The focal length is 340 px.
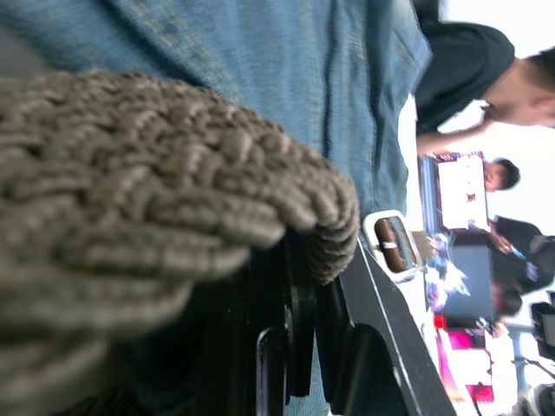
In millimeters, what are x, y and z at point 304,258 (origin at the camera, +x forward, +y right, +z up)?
(67, 5, -10)

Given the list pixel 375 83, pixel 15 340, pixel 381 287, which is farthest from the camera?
pixel 375 83

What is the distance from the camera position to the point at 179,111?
0.057 m

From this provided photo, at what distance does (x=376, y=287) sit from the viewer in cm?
6.5

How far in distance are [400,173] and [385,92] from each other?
0.077m

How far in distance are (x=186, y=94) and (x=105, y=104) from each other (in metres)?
0.013

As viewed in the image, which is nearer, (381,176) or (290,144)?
(290,144)

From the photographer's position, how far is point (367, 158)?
0.251 meters

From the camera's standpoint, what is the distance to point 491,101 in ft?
3.128

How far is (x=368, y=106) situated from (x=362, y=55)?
3.6 centimetres

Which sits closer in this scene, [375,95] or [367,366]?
[367,366]

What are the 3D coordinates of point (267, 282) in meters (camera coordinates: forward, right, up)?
(0.064, -0.002, -0.014)

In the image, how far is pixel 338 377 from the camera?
0.063 meters

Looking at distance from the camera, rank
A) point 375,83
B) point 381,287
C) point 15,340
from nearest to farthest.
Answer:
1. point 15,340
2. point 381,287
3. point 375,83

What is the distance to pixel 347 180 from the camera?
0.188ft

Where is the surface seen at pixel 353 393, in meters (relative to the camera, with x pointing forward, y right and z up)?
(0.061, 0.014, -0.034)

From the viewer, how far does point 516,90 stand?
3.079 ft

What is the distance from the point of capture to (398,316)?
0.201 ft

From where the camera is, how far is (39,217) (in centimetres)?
4.3

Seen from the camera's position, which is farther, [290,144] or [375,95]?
[375,95]
